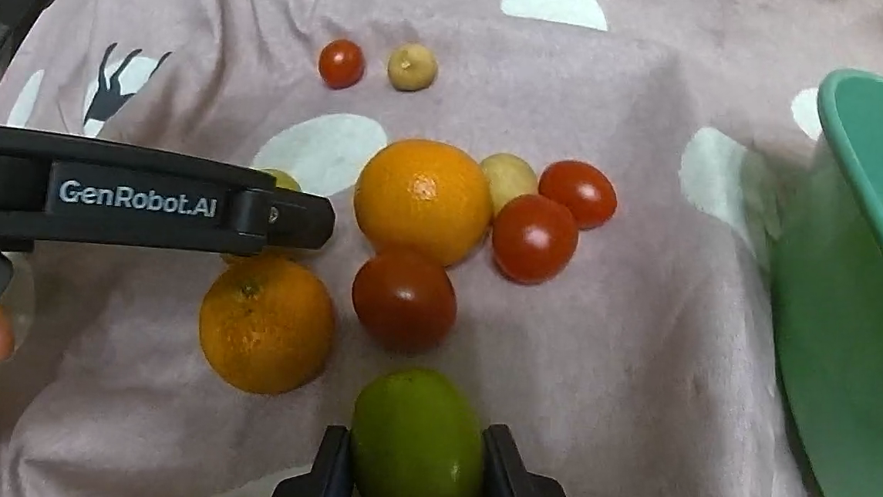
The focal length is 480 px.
Measuring distance in pixels from the image's bottom edge, which of the green lime-like fruit at (x=417, y=450) or the tomato at (x=533, y=231) is closer? the green lime-like fruit
If a portrait-mode effect kept the foreground crisp and blurred the background, which of the green lime-like fruit at (x=417, y=450) or the yellow-green fruit at (x=511, y=178) would end up sharper? the green lime-like fruit
If the true camera distance of the yellow-green fruit at (x=511, y=178) were mistakenly recorded as the distance of the green lime-like fruit at (x=417, y=450), would the recorded value for the green lime-like fruit at (x=417, y=450) be too high or too low? too high
